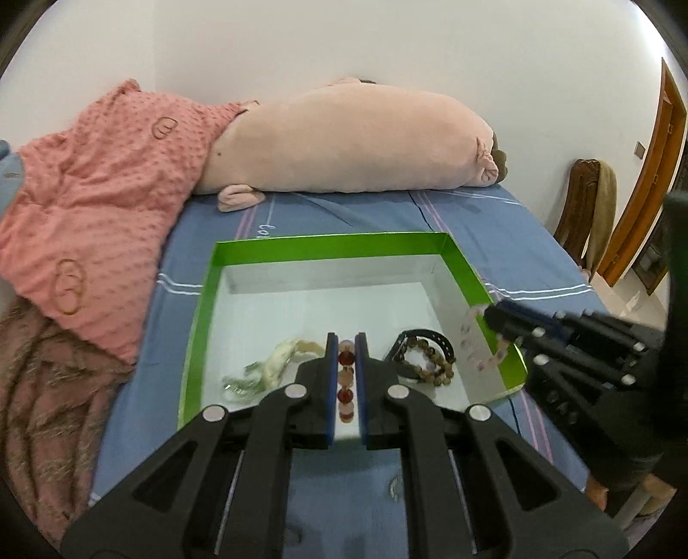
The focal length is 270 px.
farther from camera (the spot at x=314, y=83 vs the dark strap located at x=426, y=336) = spot at x=314, y=83
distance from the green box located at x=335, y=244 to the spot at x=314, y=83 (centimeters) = 49.2
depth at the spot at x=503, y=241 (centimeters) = 43.7
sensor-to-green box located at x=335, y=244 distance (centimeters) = 29.3
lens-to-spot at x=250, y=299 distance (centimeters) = 30.5
